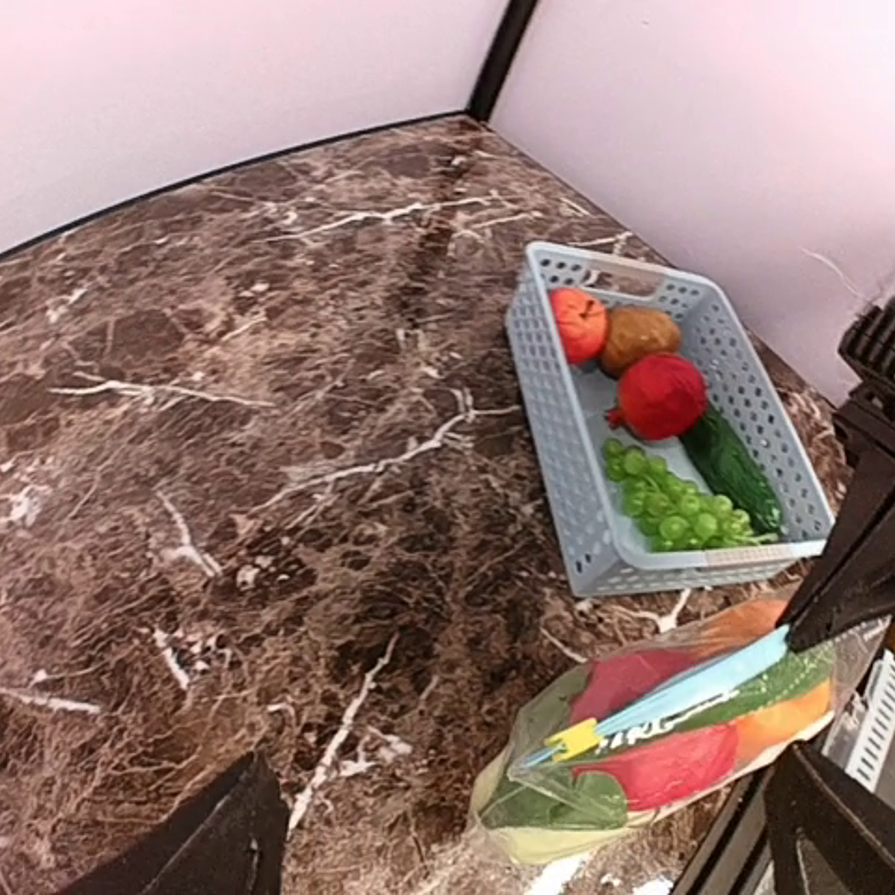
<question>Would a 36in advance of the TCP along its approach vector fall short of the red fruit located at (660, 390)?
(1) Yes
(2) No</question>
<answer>2</answer>
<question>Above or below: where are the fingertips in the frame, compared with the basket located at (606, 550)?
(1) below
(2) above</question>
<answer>1</answer>
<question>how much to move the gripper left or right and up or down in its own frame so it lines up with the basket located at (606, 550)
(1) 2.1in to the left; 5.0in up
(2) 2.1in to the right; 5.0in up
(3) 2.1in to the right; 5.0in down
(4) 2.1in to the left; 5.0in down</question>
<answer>3</answer>
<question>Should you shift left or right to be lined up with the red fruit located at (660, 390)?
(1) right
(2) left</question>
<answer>1</answer>
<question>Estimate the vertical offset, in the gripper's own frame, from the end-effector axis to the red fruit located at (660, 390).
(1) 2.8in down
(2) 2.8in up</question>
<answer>1</answer>
